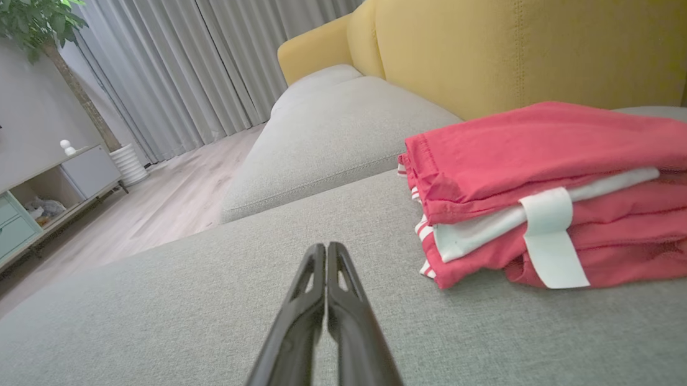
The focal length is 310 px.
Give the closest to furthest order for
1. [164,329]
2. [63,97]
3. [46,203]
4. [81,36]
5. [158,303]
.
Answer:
[164,329], [158,303], [46,203], [63,97], [81,36]

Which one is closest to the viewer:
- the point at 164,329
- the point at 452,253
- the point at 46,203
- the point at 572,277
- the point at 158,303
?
the point at 572,277

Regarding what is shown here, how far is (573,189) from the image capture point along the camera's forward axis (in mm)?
189

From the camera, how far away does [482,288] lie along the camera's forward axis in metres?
0.197

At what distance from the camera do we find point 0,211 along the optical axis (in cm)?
161.5

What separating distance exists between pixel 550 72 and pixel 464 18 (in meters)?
0.190

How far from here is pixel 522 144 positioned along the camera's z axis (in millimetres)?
232

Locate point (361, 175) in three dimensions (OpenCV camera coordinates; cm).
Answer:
(3.3, -3.1, 59.8)

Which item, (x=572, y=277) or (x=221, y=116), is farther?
(x=221, y=116)

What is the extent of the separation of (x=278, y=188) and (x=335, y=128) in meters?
0.229

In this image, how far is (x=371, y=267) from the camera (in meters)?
0.242

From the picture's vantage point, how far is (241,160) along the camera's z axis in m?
2.402

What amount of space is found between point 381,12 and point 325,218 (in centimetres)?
121.6

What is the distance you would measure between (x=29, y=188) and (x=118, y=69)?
1.749m

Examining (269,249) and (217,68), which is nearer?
(269,249)

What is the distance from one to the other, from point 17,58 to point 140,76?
1.058 m

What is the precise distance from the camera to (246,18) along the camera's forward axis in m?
3.270

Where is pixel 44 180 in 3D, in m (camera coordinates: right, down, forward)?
(-2.260, -0.105, 2.138)

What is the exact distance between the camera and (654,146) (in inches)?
7.40

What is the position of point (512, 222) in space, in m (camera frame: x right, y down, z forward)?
(0.103, 0.018, 0.192)

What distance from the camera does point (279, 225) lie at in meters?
0.366

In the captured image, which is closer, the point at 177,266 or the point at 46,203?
the point at 177,266

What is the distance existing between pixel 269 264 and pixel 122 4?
4.038m
